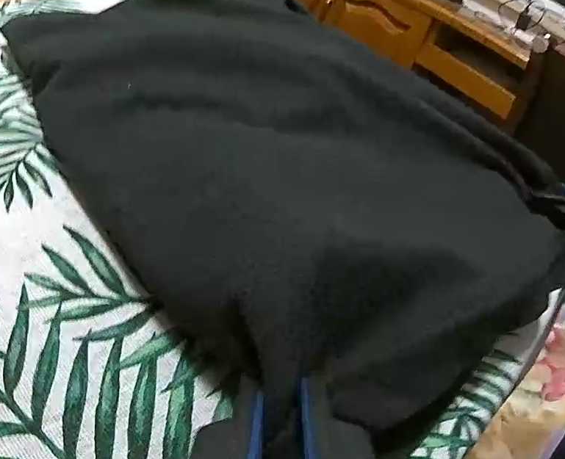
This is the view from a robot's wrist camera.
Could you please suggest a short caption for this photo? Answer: Gripper at a dark cloth
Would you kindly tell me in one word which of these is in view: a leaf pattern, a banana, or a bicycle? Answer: Leaf-pattern
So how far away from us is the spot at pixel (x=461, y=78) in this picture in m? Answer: approx. 1.121 metres
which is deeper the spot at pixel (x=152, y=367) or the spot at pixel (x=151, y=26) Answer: the spot at pixel (x=151, y=26)
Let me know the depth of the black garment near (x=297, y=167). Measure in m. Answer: approx. 0.171 metres
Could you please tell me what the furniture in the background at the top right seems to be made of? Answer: It seems to be made of wood with an orange-brown finish.
